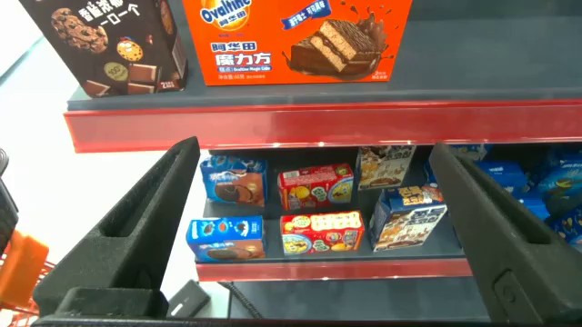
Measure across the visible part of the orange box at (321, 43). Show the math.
True size ~ 14.4 cm
Endpoints: (195, 43), (400, 43)
Apparent size = 400 - 195 = 205 px
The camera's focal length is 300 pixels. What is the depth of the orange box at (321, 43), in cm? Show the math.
Depth = focal length * true size / apparent size = 300 * 14.4 / 205 = 21.1 cm
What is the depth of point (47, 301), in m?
0.062
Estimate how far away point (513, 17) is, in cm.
33.9
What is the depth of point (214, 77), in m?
0.228
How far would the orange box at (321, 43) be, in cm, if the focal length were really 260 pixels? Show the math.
Depth = focal length * true size / apparent size = 260 * 14.4 / 205 = 18.3 cm
